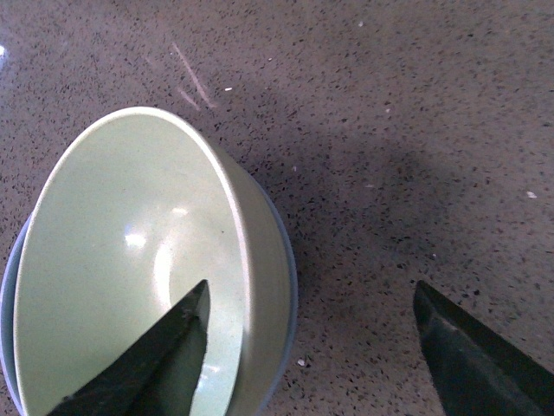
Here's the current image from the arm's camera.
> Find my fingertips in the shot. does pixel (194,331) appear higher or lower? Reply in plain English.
In the shot, pixel (194,331) appears lower than the fingertips.
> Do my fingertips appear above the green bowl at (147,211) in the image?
No.
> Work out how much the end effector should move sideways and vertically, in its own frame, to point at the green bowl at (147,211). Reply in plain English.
Move 7.7 centimeters left and 2.2 centimeters down.
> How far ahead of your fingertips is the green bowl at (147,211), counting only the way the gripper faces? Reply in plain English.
8.2 centimeters along the approach axis.
